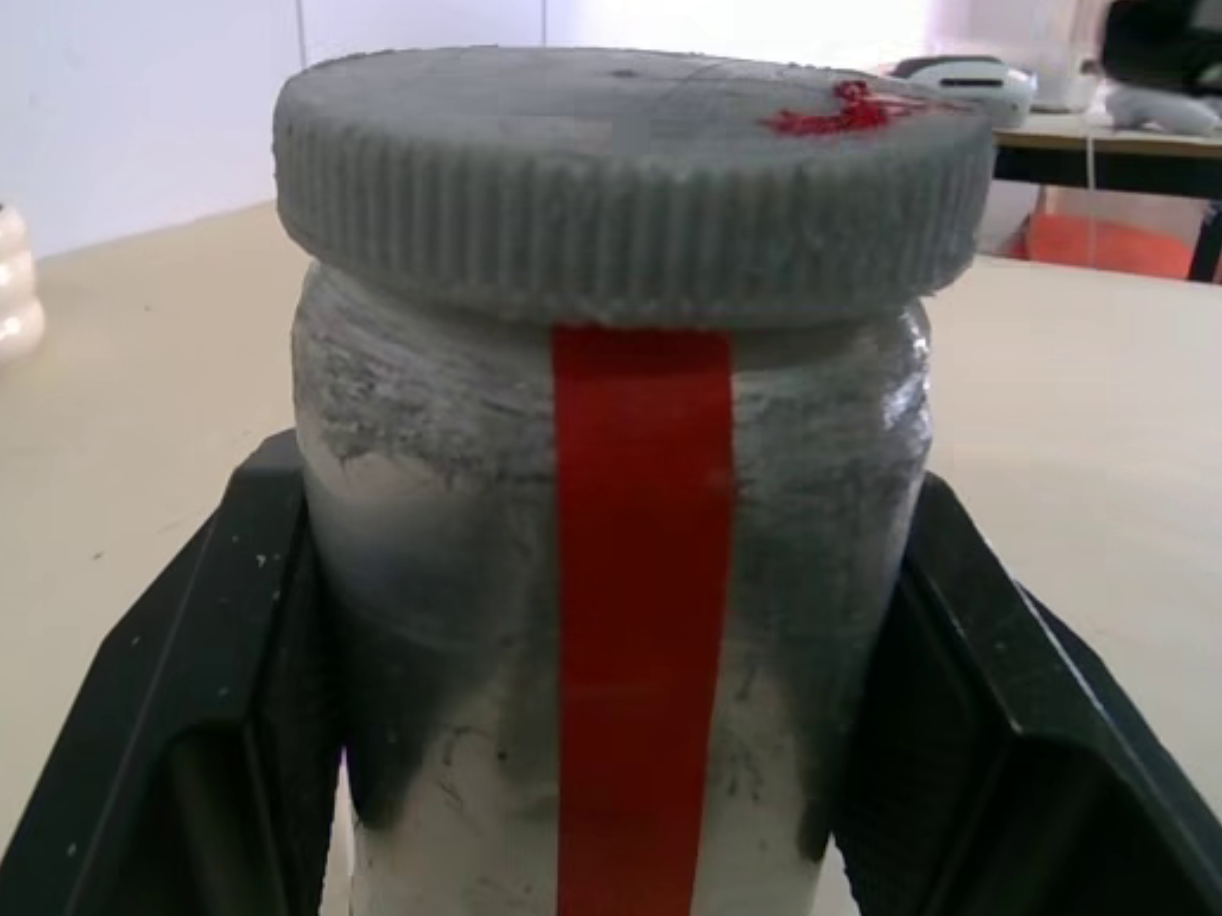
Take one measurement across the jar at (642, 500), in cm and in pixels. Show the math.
Actual size ≈ 4.2 cm
Endpoints: (309, 500), (912, 500)
Apparent size = 912 − 309 = 603 px
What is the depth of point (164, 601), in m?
0.066
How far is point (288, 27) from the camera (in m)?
0.770
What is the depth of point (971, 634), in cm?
6.2
